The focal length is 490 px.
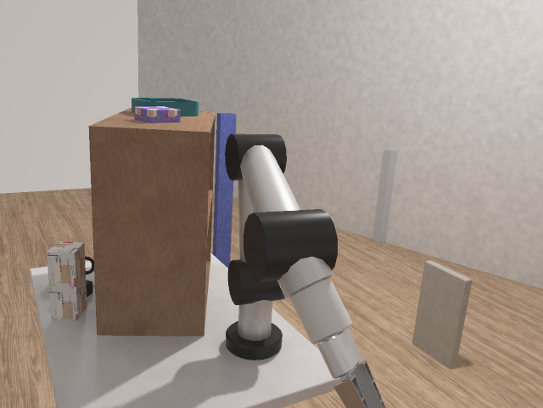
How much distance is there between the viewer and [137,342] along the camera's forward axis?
115.8cm

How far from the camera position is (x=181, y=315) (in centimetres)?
118.4

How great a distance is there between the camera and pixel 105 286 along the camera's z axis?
45.15 inches

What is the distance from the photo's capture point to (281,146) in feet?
3.564

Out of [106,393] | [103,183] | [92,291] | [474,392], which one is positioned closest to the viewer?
[106,393]

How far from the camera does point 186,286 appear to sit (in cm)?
116.4

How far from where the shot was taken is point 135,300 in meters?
1.163

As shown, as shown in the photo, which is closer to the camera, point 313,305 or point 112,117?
point 313,305

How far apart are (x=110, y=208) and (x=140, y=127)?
0.195m

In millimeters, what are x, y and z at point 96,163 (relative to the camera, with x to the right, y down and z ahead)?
(-384, -88, 1067)

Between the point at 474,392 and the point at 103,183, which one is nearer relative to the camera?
the point at 103,183

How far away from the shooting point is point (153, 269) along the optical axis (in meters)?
1.146

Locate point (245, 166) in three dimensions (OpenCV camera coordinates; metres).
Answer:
(-0.053, -0.077, 0.998)

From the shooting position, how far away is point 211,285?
148.6 cm

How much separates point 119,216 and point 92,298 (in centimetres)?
37.8

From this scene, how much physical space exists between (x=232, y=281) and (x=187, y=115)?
19.81 inches

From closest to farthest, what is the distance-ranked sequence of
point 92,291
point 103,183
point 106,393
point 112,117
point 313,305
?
1. point 313,305
2. point 106,393
3. point 103,183
4. point 112,117
5. point 92,291

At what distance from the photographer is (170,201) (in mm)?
1104

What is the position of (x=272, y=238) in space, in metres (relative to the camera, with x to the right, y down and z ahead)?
(0.002, 0.048, 0.684)

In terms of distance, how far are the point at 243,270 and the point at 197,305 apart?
0.183 metres

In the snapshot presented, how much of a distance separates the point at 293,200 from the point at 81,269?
0.694m

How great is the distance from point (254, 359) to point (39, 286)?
27.93 inches
